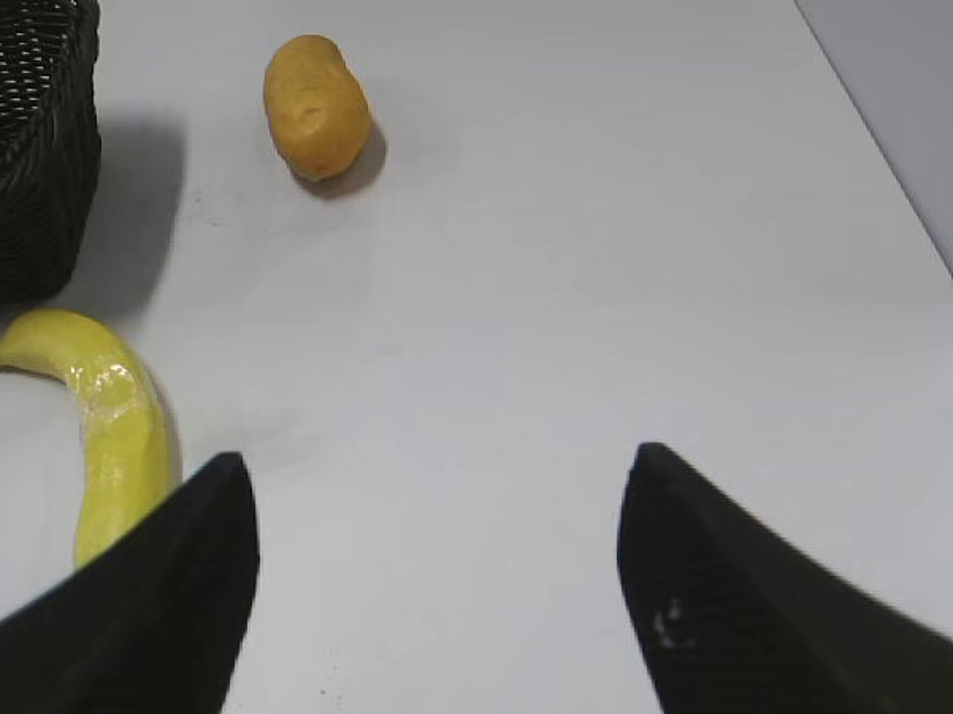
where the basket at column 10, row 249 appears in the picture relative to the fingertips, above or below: above
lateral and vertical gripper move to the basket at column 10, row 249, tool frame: left: 22.9cm and down: 5.3cm
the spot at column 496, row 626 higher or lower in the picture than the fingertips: lower
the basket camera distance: 42.8cm
